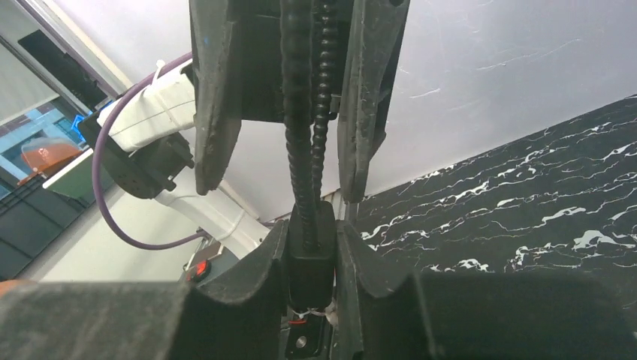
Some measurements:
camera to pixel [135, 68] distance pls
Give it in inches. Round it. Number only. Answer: 28
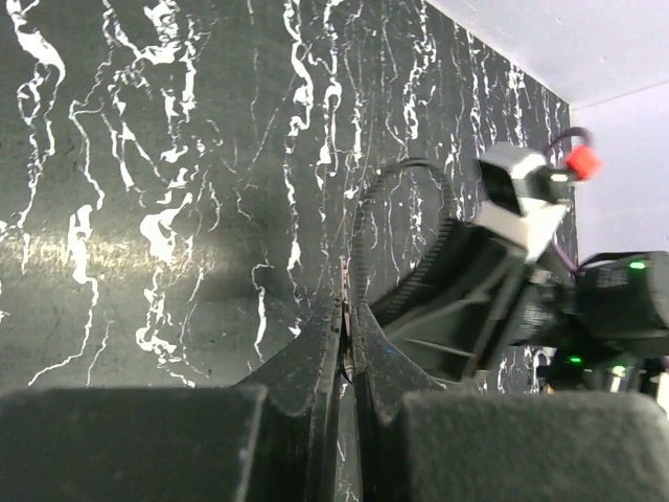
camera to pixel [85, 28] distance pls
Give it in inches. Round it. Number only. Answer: 13
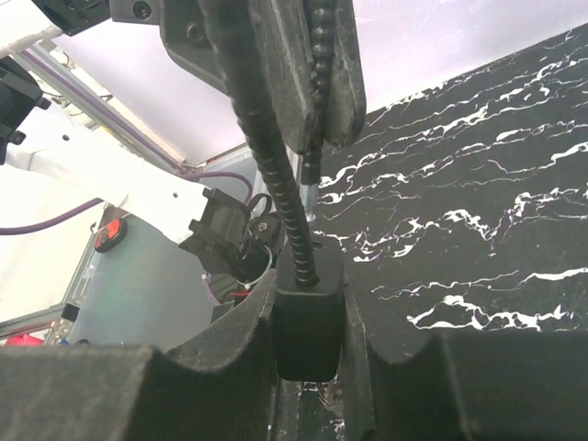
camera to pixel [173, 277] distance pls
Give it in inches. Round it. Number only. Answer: 28
